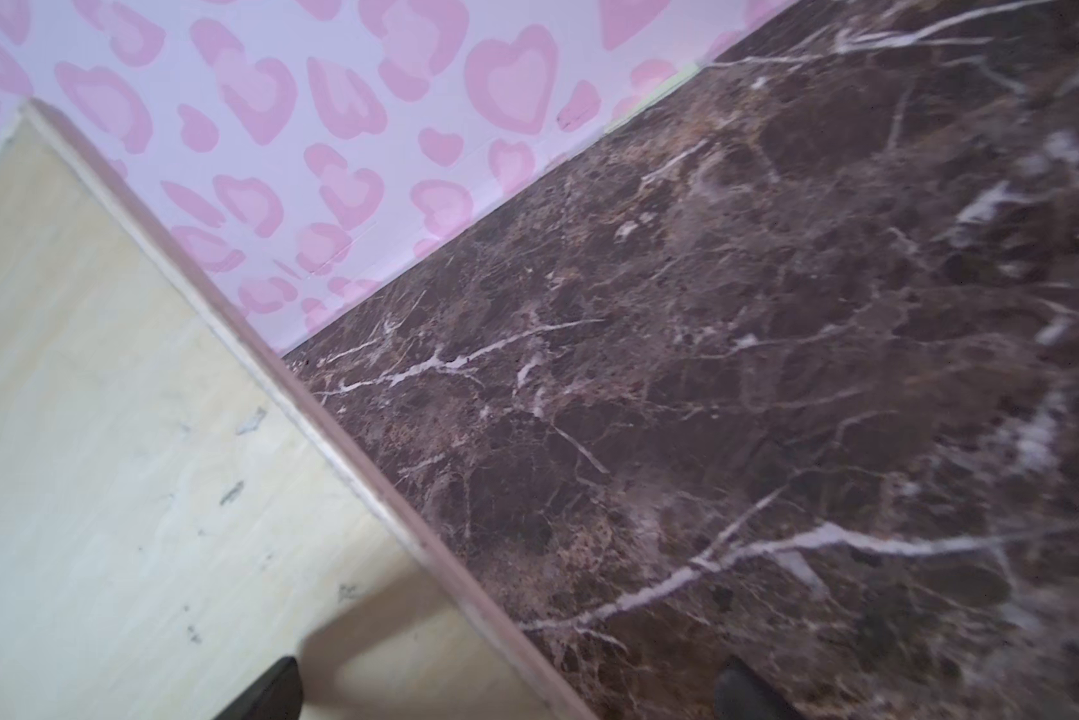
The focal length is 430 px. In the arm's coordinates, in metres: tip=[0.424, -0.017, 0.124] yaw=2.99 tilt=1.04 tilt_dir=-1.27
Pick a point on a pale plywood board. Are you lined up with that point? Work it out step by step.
Pale plywood board: pixel (99, 598)
Where the gripper would land if lowered straight down: (674, 618)
Error right in the picture ≈ -0.092 m
Error up in the picture ≈ 0.005 m
Picture right, in the arm's axes = (cos(yaw), sin(yaw)) = (cos(2.99), sin(2.99)) = (-0.989, 0.151)
Picture up, in the arm's axes = (-sin(yaw), cos(yaw)) = (-0.151, -0.989)
Move = error right × picture right + error up × picture up = -0.092 × (-0.989, 0.151) + 0.005 × (-0.151, -0.989) = (0.090, -0.019) m
Goal = tip + move = (0.424, -0.017) + (0.090, -0.019) = (0.514, -0.036) m
Length of the move = √(0.090² + (-0.019)²) = 0.092 m
Lined up (within 0.02 m)? 0.092 ≥ 0.02, so no
